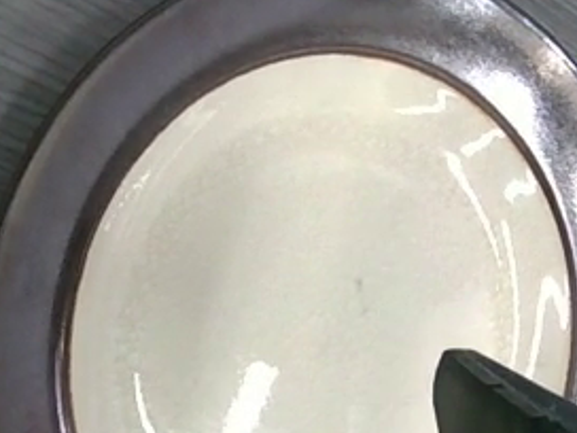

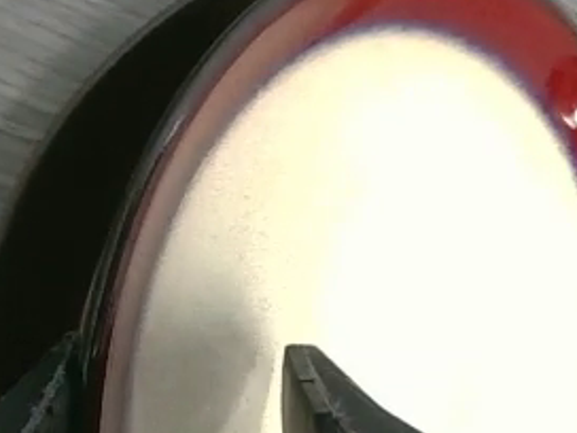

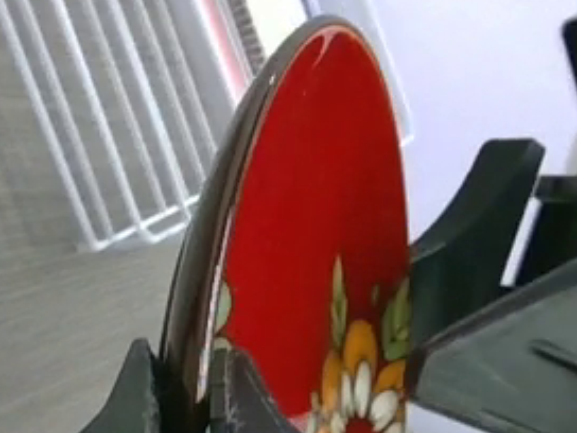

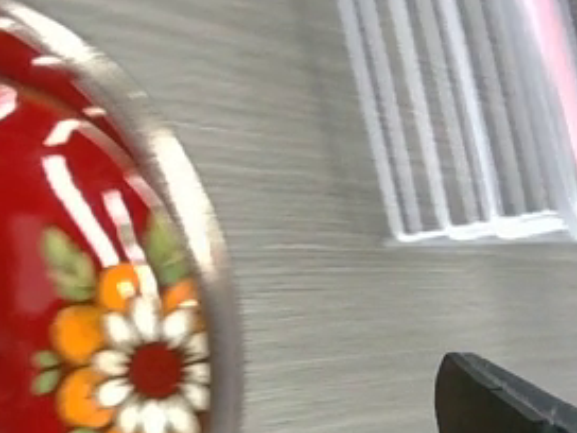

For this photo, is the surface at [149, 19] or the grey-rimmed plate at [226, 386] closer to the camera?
the grey-rimmed plate at [226, 386]
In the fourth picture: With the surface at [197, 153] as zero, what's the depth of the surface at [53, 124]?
-10 centimeters
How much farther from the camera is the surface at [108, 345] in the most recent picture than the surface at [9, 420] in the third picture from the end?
16 centimeters
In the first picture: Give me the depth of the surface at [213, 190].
23 centimeters
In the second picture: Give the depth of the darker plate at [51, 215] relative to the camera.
18 centimeters
